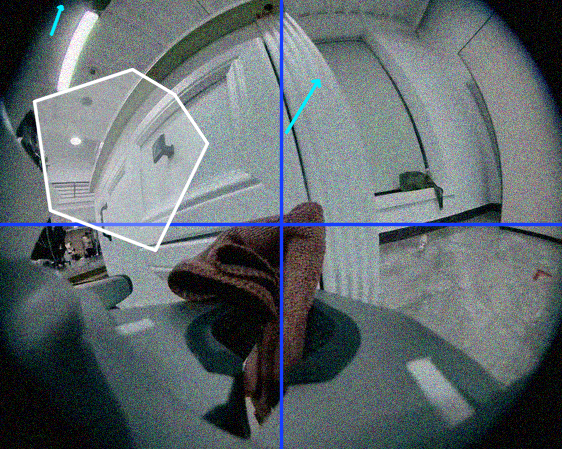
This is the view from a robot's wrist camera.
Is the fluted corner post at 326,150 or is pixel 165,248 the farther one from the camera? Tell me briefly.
That's pixel 165,248.
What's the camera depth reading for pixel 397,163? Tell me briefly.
930 mm or so.
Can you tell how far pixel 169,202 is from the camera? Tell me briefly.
About 137 mm.
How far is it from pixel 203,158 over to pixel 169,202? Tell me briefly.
I get 74 mm.
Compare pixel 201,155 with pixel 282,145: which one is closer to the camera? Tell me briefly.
Pixel 282,145, it seems.
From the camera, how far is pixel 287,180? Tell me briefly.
Around 111 mm.
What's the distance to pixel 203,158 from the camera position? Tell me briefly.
Estimated at 119 mm.
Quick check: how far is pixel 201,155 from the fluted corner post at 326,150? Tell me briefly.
About 122 mm, straight-line.
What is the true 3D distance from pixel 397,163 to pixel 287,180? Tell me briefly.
Estimated: 1438 mm.
